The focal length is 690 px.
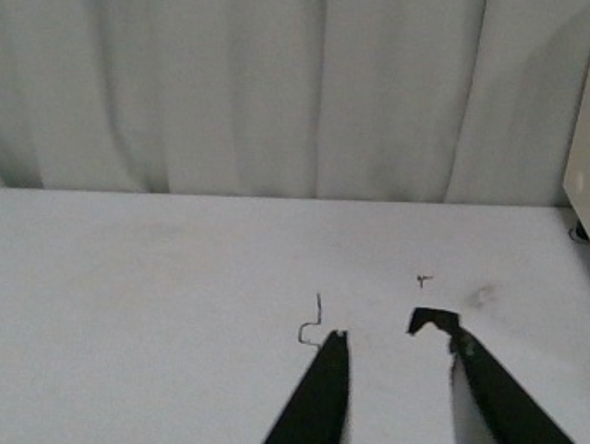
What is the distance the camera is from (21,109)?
0.579 m

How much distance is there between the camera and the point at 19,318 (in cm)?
48.3

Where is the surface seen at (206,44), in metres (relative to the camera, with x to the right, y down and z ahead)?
(-0.067, -0.134, 0.516)

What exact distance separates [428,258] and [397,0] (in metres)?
0.196

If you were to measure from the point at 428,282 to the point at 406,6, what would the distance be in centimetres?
20.3

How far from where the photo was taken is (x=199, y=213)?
0.589m

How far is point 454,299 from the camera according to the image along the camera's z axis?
49.5 centimetres

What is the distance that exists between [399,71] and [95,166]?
0.888ft

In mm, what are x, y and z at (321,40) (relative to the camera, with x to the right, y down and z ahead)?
(20, -137, 513)

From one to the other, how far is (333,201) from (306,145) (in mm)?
61

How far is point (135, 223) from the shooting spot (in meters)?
0.575

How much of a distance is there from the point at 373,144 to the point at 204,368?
9.05 inches

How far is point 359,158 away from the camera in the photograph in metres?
0.571

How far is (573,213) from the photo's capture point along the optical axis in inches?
23.15

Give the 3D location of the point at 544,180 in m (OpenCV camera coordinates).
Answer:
(0.210, -0.035, 0.569)

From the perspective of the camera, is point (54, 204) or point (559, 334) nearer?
point (559, 334)

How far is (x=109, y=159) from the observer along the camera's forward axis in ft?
1.944

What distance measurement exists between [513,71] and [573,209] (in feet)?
0.504

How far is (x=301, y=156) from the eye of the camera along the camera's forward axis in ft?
1.890
